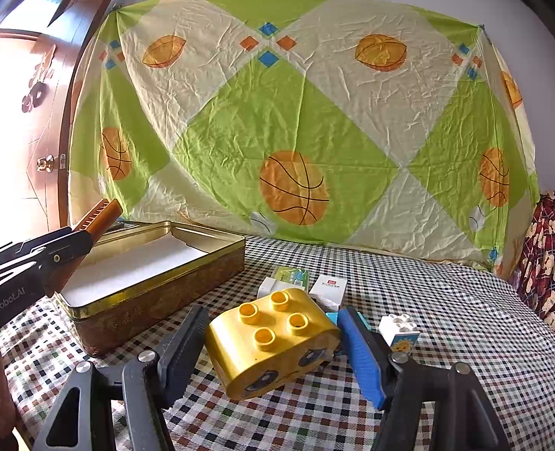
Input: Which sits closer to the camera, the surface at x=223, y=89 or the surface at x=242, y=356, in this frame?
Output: The surface at x=242, y=356
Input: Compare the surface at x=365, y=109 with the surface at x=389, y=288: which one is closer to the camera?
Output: The surface at x=389, y=288
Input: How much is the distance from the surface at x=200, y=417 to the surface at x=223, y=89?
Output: 584 mm
